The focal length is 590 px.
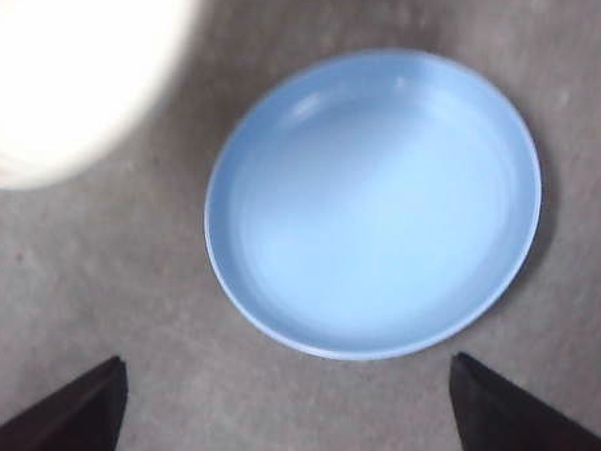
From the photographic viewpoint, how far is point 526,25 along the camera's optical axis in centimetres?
40.5

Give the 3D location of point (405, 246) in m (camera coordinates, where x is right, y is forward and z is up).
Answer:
(0.063, 0.357, -0.013)

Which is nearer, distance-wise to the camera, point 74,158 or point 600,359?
point 74,158

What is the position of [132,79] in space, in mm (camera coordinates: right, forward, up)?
(-75, 264, 65)

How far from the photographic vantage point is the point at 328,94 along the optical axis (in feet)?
1.335

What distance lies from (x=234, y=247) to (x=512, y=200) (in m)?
0.169

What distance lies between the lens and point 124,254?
0.411 metres

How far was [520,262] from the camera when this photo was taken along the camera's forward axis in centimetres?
31.7

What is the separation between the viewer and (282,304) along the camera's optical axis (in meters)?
0.358

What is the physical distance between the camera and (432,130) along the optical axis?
0.384 meters

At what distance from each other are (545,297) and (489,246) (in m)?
0.040

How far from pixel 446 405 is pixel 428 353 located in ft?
0.097

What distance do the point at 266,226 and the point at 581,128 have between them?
0.664 ft

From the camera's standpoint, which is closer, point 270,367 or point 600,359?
point 600,359

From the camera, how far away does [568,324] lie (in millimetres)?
320

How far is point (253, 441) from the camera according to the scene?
0.337 meters

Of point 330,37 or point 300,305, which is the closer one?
point 300,305

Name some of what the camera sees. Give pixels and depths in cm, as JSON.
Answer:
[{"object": "white plate", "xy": [48, 37], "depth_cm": 29.4}, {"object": "dark desk", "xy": [16, 275], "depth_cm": 42.8}, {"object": "blue plate", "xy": [372, 200], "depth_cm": 37.5}]
